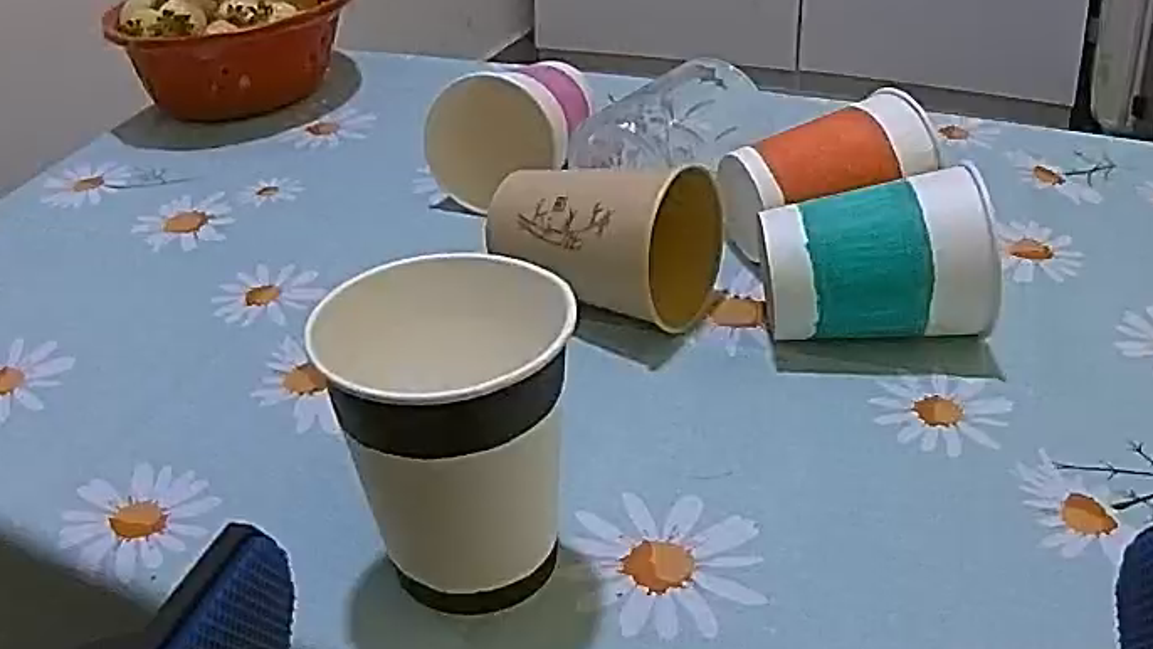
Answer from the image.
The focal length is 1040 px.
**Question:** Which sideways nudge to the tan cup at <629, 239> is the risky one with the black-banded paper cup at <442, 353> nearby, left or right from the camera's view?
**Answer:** Left.

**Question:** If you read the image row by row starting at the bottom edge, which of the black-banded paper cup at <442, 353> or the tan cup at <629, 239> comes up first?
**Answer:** The black-banded paper cup.

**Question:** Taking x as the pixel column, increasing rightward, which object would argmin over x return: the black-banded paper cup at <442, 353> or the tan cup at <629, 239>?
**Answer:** The black-banded paper cup.

